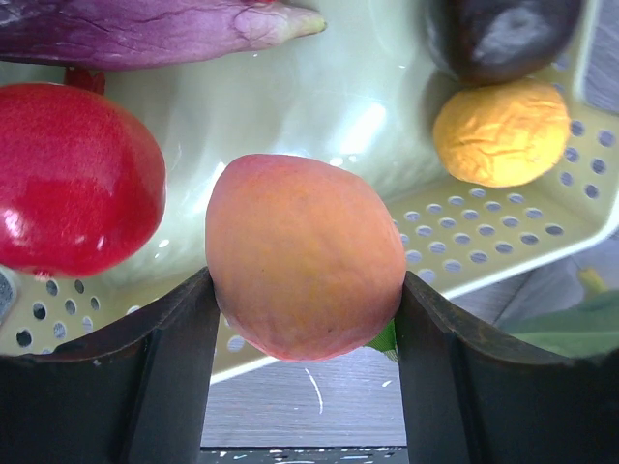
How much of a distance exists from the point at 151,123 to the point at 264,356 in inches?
5.03

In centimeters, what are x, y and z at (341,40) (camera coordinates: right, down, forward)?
(1.6, -9.5, 18.6)

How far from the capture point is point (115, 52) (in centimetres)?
13.7

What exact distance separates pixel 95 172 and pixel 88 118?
2.0cm

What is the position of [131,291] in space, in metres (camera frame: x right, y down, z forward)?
(-0.112, 0.036, 0.235)

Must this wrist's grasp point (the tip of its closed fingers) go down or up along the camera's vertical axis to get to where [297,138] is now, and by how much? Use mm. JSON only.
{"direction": "up", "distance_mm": 69}

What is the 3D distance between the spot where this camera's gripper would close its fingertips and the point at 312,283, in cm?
3.8

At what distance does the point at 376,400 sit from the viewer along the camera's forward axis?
0.392 meters

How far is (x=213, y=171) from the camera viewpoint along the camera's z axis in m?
0.209

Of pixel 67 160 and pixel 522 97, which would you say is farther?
pixel 522 97

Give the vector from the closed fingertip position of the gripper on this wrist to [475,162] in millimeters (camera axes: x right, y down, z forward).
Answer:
(85, -52, 39)

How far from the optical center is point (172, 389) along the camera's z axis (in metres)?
0.093

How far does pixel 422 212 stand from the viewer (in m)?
0.235

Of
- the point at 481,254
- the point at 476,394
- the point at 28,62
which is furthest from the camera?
the point at 481,254

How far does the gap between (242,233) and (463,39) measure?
0.124m

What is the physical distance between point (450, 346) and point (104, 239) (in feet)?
0.407

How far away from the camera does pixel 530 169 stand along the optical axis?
0.187 m

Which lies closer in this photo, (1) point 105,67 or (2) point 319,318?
(2) point 319,318

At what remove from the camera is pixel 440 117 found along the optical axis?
200 millimetres

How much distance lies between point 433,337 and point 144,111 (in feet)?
0.547

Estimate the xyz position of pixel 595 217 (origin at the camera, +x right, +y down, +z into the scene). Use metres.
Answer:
(0.147, -0.009, 0.193)

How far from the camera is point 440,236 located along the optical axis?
0.710 ft

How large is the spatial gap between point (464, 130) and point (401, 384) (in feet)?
0.409

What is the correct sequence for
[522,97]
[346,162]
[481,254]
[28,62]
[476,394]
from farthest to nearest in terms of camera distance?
[346,162], [481,254], [522,97], [28,62], [476,394]

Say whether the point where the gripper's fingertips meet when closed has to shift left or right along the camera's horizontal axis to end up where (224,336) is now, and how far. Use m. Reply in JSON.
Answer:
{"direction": "left", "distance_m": 0.042}

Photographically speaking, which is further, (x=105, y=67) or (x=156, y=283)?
(x=156, y=283)

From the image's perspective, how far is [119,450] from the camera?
73 millimetres
